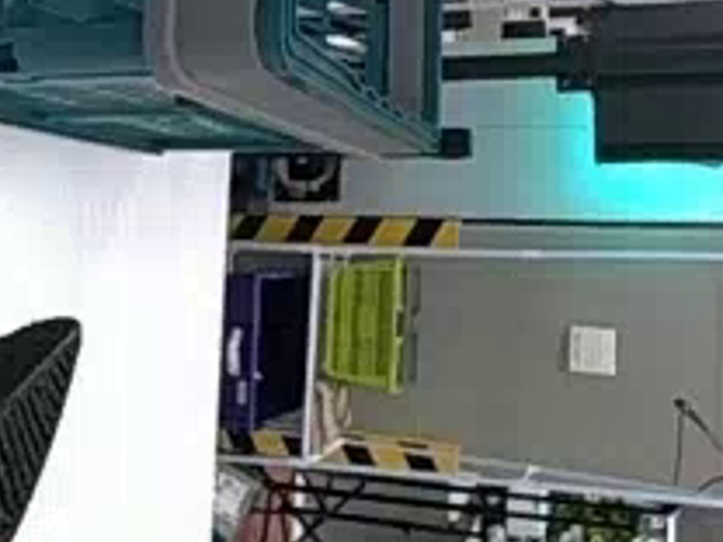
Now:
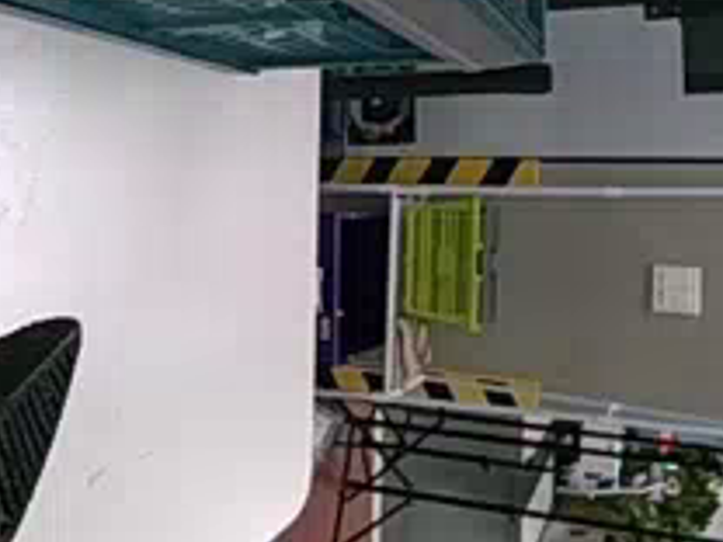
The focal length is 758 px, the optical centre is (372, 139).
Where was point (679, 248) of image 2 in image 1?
[595, 310]
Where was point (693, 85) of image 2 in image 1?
[604, 154]
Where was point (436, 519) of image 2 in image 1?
out of view
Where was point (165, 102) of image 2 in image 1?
[62, 186]
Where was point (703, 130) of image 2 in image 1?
[617, 195]
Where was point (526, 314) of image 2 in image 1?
[446, 376]
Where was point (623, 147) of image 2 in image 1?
[542, 210]
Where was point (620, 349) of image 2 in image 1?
[537, 411]
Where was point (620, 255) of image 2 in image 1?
[538, 317]
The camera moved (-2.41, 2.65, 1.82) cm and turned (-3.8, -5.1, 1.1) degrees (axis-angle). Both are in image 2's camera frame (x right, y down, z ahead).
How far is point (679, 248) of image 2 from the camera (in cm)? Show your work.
In image 1: (595, 310)
Lens distortion: small
Corrected for the turn = (595, 310) rotated by (3.8, 5.1, -1.1) degrees = (670, 257)
Shift in x = 670 - 679 = -9 px, too small to triangulate
Estimated depth ≈ 205.2 cm
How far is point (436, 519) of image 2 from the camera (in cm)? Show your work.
In image 1: out of view, so can't triangulate
Estimated depth ≈ 355.5 cm
